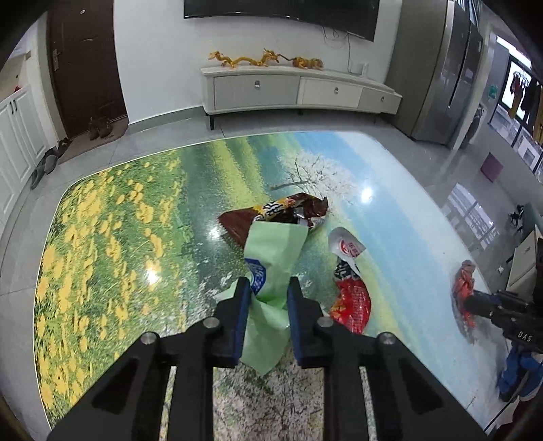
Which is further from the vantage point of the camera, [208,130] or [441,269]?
[208,130]

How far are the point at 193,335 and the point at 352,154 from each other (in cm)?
33.0

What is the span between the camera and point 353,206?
232 mm

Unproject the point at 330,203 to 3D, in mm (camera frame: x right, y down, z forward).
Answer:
(71, -29, 231)

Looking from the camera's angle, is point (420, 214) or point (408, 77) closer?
point (420, 214)

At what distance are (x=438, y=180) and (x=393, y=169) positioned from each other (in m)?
1.490

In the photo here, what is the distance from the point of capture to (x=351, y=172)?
27.3 centimetres

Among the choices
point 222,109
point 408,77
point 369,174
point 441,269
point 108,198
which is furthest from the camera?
point 408,77

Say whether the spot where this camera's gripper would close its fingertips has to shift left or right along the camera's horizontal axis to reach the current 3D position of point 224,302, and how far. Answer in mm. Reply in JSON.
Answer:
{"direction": "left", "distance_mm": 21}

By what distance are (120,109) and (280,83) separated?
1575mm

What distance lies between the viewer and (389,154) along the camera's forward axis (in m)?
0.323

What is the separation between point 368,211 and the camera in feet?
0.750

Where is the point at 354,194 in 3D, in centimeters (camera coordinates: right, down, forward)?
(10.9, -4.4, 24.5)

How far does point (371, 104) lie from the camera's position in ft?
4.840

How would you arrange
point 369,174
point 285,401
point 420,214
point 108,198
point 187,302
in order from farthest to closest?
point 369,174, point 420,214, point 108,198, point 187,302, point 285,401

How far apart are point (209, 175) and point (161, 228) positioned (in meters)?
0.092

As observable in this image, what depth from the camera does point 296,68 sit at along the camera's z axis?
1.170m

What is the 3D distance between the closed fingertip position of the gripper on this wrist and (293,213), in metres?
0.078

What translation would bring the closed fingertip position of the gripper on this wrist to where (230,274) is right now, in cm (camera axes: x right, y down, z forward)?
(-3.2, 0.4, 4.1)

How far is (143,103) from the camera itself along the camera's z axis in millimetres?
1139

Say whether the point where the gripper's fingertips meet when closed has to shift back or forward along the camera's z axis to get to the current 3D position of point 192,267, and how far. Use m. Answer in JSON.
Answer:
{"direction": "forward", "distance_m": 0.042}

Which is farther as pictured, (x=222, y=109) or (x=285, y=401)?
(x=222, y=109)

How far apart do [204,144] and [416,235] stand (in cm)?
32.3

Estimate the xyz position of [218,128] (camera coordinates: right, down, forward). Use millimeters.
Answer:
(-342, -686, 1275)

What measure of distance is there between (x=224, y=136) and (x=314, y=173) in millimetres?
1123

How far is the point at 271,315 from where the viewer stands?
118mm

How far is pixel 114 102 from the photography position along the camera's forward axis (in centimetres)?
132.1
